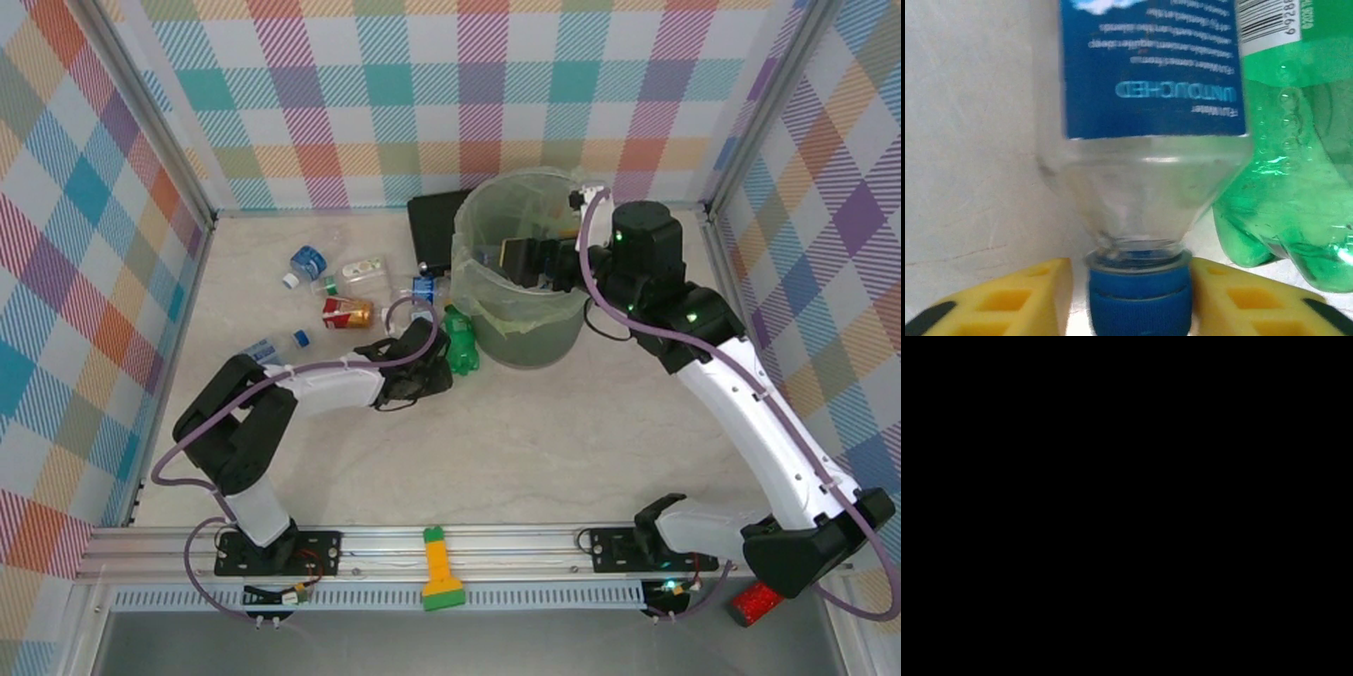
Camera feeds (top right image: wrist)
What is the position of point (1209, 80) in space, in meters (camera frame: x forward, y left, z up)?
(0.057, -0.018, 0.018)

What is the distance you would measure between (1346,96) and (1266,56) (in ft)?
0.076

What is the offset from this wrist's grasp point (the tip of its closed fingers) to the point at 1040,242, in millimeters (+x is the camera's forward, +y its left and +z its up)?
(7, 32, 8)

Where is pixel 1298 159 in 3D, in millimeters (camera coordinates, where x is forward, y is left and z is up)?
(79, -50, 3)

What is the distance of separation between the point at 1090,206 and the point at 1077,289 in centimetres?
5.6

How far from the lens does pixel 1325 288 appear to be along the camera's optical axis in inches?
3.01

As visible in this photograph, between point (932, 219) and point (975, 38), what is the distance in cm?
6.2

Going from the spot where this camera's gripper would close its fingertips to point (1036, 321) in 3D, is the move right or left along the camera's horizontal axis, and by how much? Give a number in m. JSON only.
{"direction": "left", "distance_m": 0.020}

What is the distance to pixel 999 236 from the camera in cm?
9.6

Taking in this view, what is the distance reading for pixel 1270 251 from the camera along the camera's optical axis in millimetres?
90

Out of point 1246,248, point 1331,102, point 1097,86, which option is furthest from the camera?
point 1246,248

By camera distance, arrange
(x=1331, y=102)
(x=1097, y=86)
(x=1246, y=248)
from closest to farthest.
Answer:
1. (x=1097, y=86)
2. (x=1331, y=102)
3. (x=1246, y=248)

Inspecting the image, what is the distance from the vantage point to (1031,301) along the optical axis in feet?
0.207

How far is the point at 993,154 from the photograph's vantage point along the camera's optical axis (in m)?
0.094

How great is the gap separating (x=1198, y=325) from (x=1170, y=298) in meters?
0.020

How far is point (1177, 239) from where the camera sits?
7.1 cm

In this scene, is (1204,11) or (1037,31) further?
(1037,31)

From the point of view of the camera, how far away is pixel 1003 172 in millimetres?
96

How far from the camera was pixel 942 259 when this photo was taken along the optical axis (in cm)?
9.0

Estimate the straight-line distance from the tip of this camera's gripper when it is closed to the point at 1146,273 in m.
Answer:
0.030

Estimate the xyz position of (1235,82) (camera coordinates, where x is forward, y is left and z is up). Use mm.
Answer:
(60, -24, 19)

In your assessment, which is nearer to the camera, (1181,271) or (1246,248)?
(1181,271)

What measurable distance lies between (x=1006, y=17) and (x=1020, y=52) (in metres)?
0.012

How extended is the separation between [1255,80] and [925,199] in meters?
0.109

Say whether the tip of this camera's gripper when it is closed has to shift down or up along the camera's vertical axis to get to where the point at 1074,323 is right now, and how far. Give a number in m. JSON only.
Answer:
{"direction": "down", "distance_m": 0.024}

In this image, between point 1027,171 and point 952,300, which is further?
point 1027,171

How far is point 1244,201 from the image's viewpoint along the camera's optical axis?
9.0 centimetres
